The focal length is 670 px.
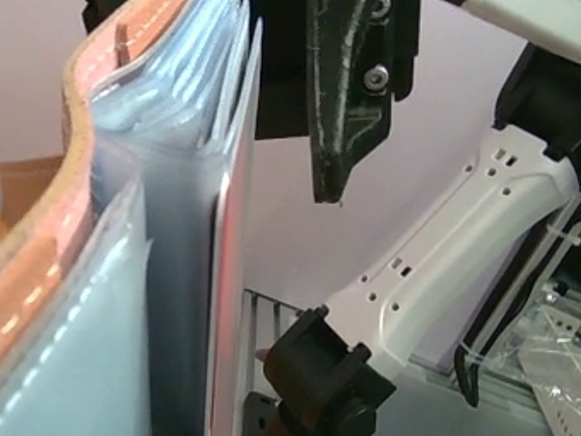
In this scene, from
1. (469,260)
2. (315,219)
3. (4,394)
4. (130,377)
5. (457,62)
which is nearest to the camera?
(4,394)

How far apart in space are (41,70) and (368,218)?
412mm

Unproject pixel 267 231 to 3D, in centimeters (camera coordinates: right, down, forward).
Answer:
(-2.9, 1.7, 81.1)

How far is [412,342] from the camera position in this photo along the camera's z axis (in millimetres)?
484

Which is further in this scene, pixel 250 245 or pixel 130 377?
pixel 250 245

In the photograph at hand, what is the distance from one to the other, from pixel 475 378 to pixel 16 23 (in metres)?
0.676

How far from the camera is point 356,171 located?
0.788m

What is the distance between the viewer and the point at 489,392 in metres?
0.871

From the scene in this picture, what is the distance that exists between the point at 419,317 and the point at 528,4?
0.698 feet

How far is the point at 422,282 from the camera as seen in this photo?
47.6cm

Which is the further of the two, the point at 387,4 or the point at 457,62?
the point at 457,62

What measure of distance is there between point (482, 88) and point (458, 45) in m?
0.055

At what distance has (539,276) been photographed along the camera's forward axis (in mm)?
811

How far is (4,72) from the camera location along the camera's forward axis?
72.0 centimetres

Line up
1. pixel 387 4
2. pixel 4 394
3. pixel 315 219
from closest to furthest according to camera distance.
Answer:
pixel 4 394 → pixel 387 4 → pixel 315 219

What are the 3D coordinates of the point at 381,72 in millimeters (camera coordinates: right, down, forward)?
(26, -42, 200)

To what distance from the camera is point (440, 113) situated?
2.520 feet

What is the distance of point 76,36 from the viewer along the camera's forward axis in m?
0.712

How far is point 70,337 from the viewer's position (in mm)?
72

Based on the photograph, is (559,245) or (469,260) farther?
(559,245)

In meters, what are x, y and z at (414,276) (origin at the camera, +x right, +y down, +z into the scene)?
(0.085, 0.041, 0.479)

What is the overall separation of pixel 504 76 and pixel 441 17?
0.095 meters

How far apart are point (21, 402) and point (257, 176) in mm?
721
